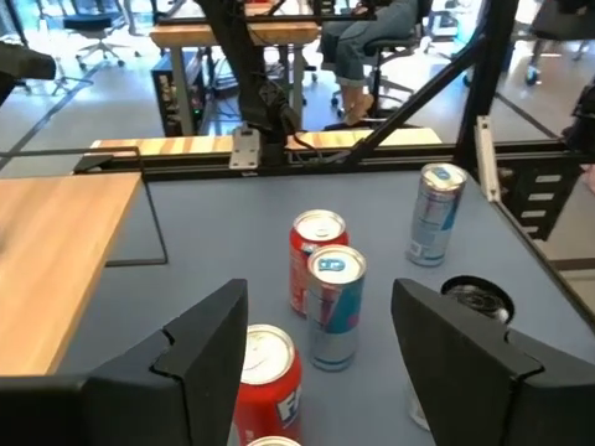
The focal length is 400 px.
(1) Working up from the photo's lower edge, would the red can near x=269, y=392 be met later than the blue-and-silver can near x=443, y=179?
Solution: no
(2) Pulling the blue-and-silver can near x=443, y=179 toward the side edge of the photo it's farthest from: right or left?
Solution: left
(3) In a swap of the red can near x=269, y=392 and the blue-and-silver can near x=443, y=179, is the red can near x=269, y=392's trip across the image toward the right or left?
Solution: right
